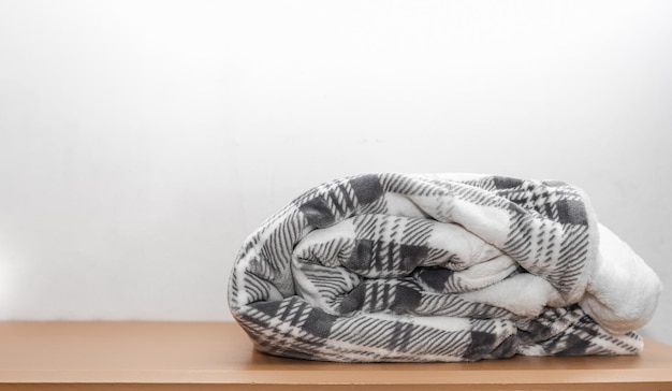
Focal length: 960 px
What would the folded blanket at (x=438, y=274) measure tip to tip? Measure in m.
0.480 meters
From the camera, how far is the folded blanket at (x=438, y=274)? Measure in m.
1.101 meters
